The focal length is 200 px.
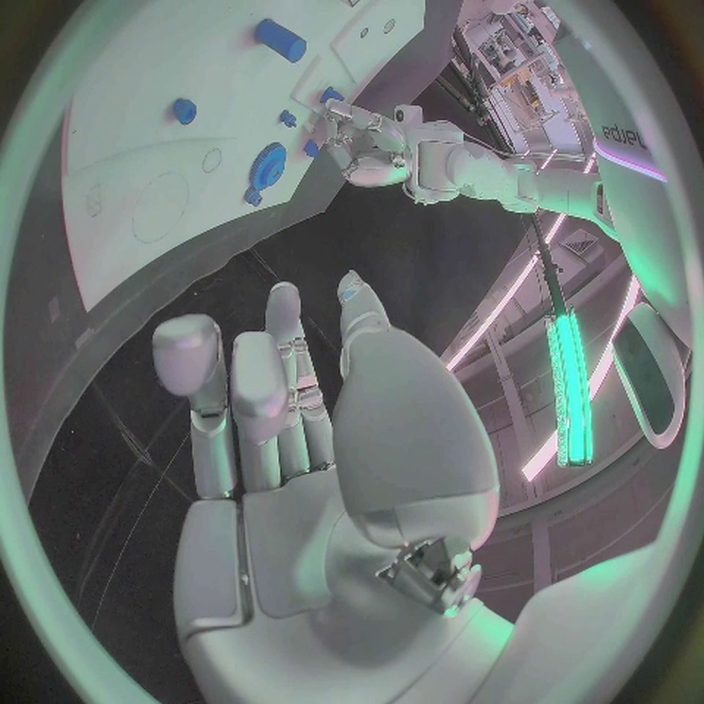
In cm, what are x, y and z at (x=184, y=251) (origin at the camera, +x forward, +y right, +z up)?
(20.3, -22.0, 10.9)

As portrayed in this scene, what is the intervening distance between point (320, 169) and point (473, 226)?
3.581ft

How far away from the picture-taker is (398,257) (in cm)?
105.2

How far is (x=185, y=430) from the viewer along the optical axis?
554mm

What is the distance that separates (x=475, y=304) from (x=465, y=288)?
0.453ft

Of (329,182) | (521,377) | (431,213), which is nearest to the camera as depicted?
(329,182)

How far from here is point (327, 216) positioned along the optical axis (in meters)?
0.917

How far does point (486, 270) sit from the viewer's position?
1121 mm

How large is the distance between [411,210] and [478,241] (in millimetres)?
513

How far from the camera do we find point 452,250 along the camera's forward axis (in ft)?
3.464

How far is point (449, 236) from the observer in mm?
1023

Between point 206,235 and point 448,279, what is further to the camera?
point 448,279

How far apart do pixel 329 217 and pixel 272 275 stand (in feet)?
1.219

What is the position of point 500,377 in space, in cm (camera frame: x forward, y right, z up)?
(197.3, 189.5, -25.3)

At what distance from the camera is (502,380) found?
1953mm

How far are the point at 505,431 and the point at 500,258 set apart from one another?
73.05 inches

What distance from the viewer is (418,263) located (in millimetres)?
1074

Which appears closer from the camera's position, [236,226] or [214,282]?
[236,226]

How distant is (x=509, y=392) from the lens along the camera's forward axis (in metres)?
1.853

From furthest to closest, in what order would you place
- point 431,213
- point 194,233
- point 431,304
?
1. point 431,304
2. point 431,213
3. point 194,233

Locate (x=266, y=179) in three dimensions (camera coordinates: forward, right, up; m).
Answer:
(0.216, -0.107, 0.186)

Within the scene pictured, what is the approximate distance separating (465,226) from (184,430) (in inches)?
64.37

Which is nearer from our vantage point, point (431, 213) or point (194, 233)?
point (194, 233)
